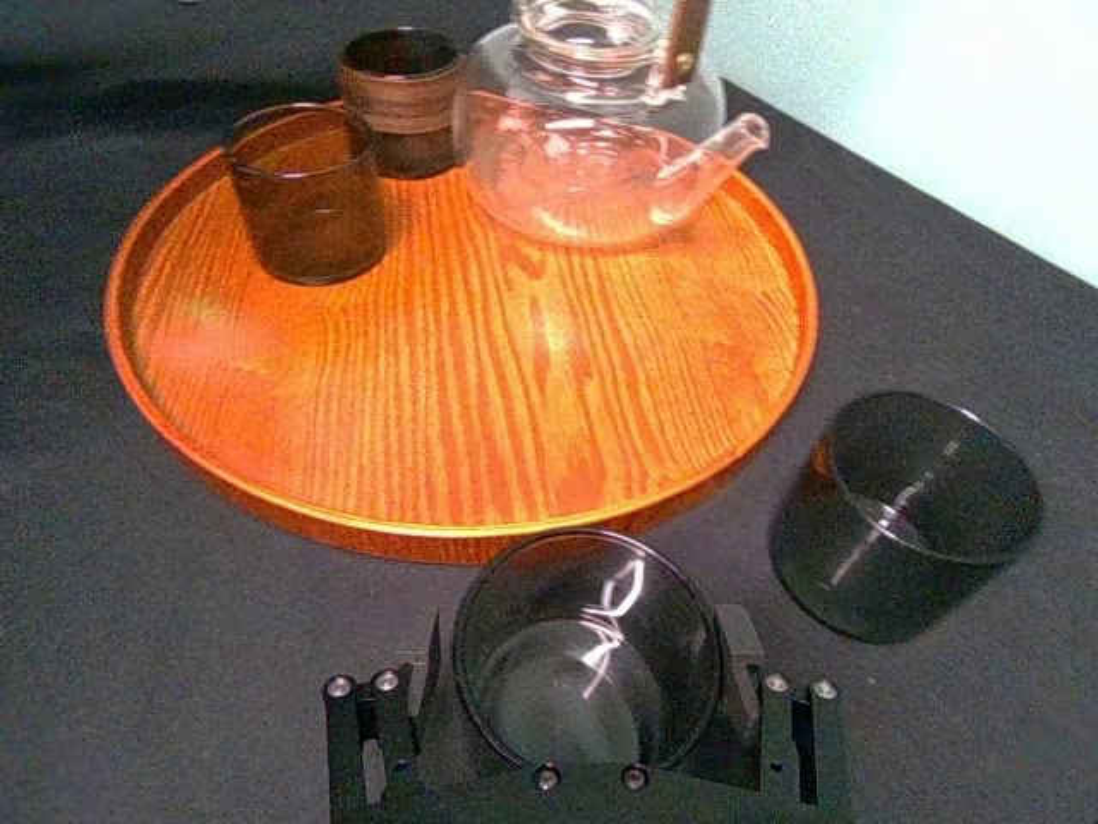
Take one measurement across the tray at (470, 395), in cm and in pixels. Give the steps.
Real span: about 28.2 cm
Edge pixels: (110, 346), (804, 378)
Span in the image = sqrt((804 - 110)^2 + (378 - 346)^2) = 695 px
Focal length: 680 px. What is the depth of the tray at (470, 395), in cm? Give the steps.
Depth = focal length * real span / span in the image = 680 * 28.2 / 695 = 27.6 cm
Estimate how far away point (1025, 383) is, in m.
0.312
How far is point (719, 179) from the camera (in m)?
0.307
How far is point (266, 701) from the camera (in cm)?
20.4
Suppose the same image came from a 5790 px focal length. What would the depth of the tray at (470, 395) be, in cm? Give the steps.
Depth = focal length * real span / span in the image = 5790 * 28.2 / 695 = 234.9 cm
